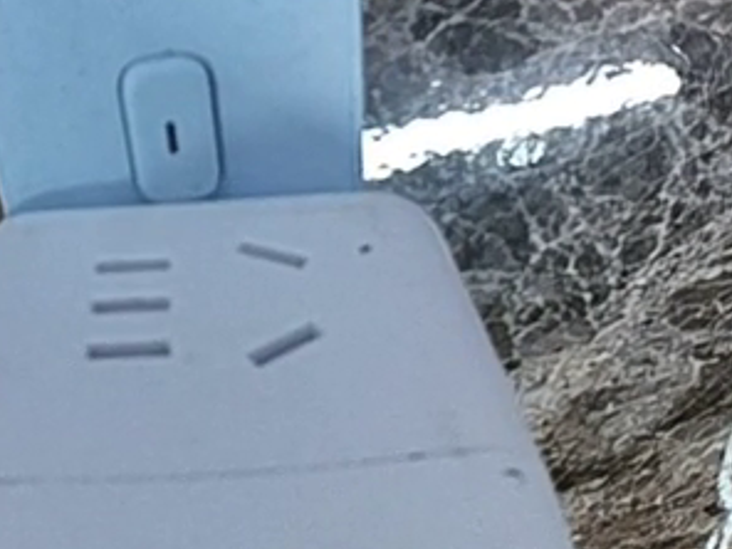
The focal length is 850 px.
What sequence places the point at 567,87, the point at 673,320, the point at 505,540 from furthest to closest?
the point at 673,320 > the point at 567,87 > the point at 505,540

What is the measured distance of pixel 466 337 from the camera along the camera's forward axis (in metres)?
0.079

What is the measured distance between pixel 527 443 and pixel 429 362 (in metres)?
0.012

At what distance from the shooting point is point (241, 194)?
97 millimetres

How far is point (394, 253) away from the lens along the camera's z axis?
88 millimetres

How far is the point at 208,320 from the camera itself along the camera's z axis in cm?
7.8

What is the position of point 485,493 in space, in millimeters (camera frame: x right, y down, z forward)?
(9, 17, 63)

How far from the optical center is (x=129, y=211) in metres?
0.092

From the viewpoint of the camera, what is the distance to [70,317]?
0.252ft

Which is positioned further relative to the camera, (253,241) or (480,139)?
(480,139)

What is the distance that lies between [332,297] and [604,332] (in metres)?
0.099

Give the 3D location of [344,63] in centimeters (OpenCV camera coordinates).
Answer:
(-0.2, -2.3, 9.0)

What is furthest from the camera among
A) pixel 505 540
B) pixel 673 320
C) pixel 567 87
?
pixel 673 320

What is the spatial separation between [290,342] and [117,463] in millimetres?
20

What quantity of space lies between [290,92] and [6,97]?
3.1 cm

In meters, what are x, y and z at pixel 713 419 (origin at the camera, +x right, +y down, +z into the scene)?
(0.085, 0.036, 0.194)

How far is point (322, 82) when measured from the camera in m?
0.091

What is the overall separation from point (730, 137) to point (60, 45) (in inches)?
4.54

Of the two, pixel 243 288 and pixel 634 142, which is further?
pixel 634 142

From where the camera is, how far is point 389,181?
5.28 inches

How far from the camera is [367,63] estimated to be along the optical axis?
0.396ft

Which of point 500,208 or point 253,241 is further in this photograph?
point 500,208

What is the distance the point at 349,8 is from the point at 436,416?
4.4 centimetres
